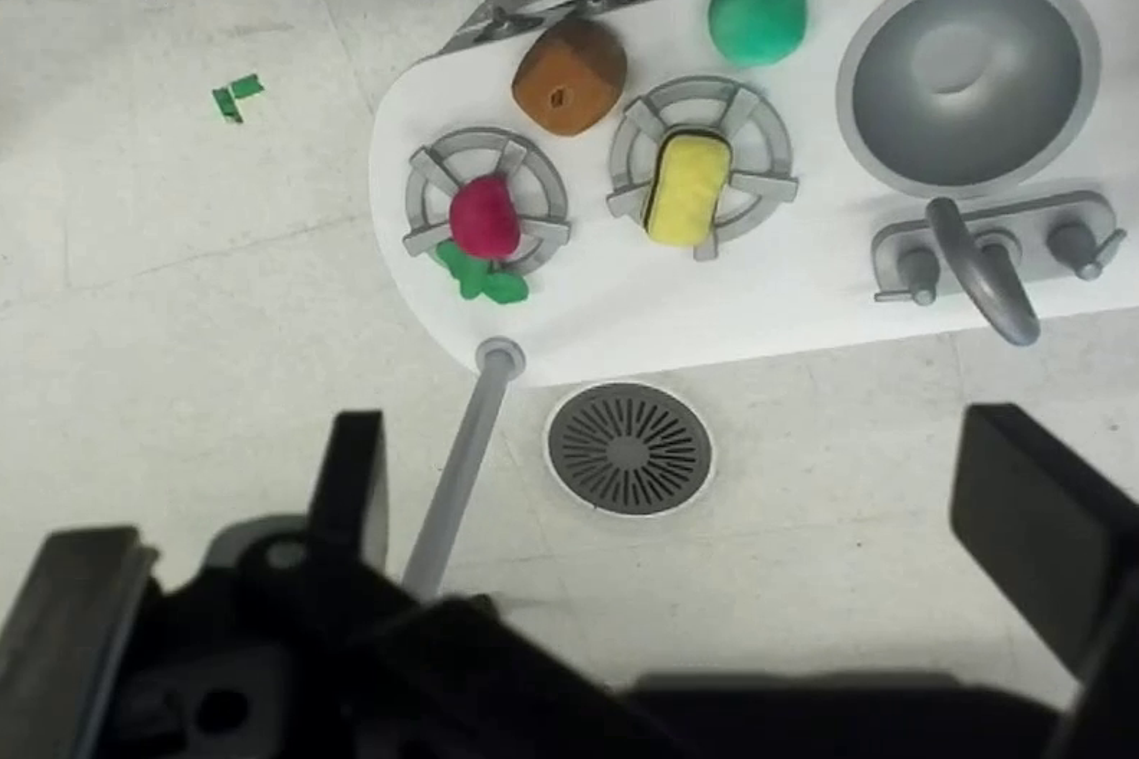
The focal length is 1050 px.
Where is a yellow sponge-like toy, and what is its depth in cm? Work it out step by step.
Location: (686, 190)
Edge pixels: (673, 246), (702, 133)
Apparent size = √((702 − 673)² + (246 − 133)²) = 117 px
Actual size ≈ 8.3 cm
Depth = focal length × actual size / apparent size = 1050 × 8.3 / 117 = 74.5 cm
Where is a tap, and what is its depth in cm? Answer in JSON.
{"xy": [984, 272], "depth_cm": 62.0}
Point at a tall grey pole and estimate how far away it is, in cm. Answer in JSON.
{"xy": [462, 465], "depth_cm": 83.6}
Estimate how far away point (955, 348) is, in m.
1.38
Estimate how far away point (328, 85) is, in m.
1.38
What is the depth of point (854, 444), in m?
1.49
